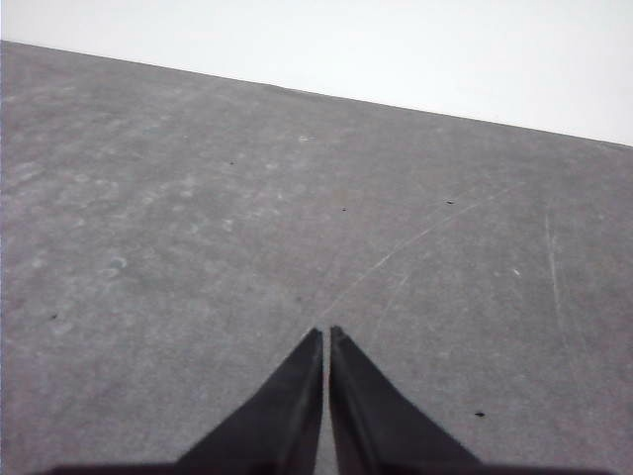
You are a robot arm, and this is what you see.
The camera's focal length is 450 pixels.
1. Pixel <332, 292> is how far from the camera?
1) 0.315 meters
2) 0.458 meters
1
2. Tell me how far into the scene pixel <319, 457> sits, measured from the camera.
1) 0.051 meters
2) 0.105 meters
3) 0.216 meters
3
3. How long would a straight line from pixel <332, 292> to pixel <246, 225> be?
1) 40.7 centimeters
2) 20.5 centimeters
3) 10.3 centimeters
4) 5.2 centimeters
3
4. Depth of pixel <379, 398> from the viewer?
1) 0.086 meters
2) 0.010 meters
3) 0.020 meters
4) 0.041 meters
1
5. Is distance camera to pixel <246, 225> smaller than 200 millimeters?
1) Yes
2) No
2
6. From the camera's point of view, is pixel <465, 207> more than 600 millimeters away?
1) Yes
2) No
2
